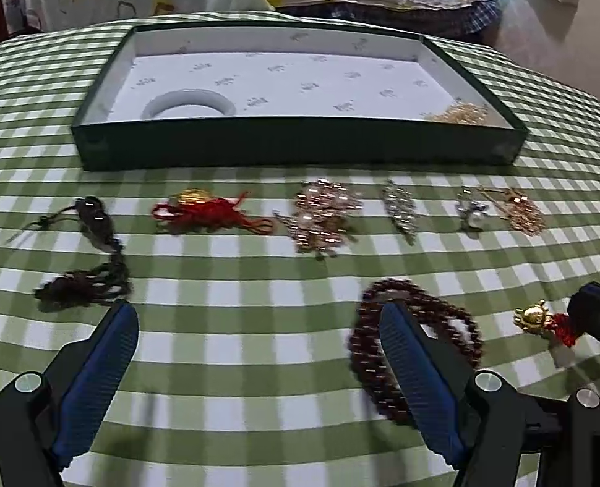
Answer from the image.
> Which one is closer to the lens, the surface at (x=13, y=15) or the surface at (x=325, y=223), in this image?
the surface at (x=325, y=223)
> The surface at (x=333, y=256) vs the surface at (x=195, y=165): is the first one nearer the camera? Write 1 for yes and 0 for no.
1
> Depth of the surface at (x=239, y=162) from the viewer?
233 mm
> Find the distance between the surface at (x=480, y=298) and the camera.
187 mm
> The surface at (x=226, y=133) — depth?
213 mm
> Tell me the distance between the surface at (x=13, y=15) and the surface at (x=480, y=298).
2552 mm
> Calculate the distance from the surface at (x=333, y=256) to the surface at (x=239, y=162).
88 mm
